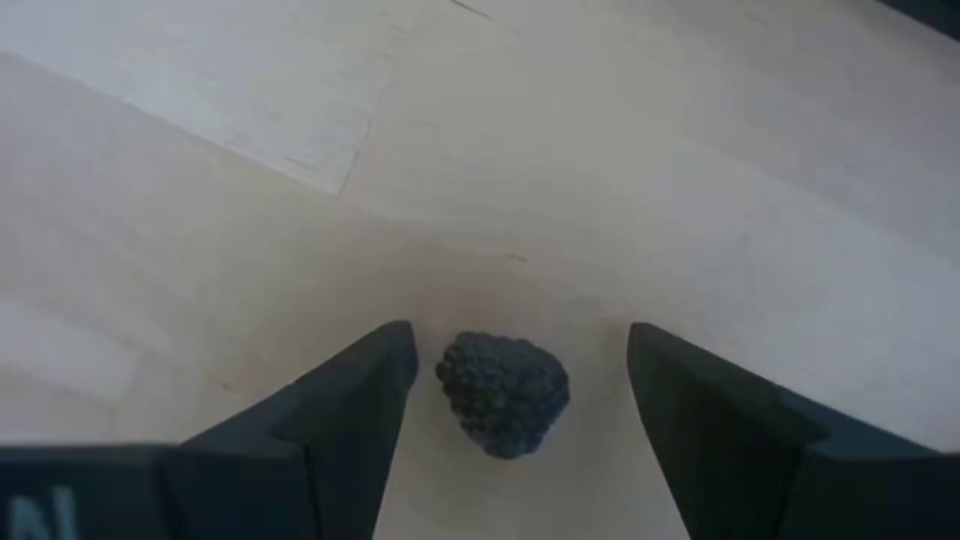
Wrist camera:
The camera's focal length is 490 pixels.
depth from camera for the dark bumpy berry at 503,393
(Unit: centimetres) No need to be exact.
10
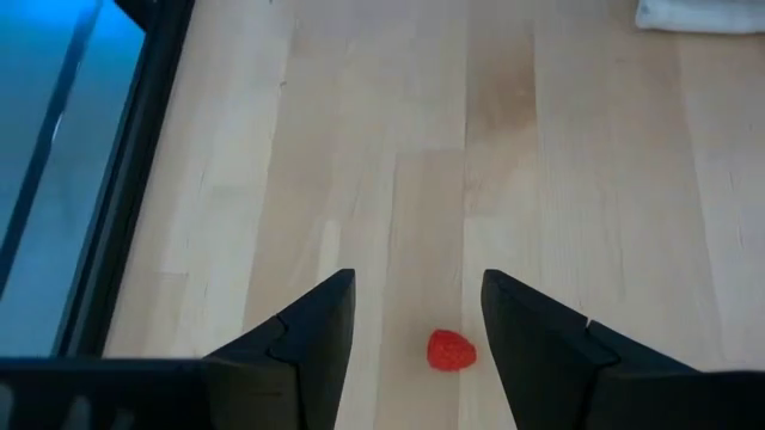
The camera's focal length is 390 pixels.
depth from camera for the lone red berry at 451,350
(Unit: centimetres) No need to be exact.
21
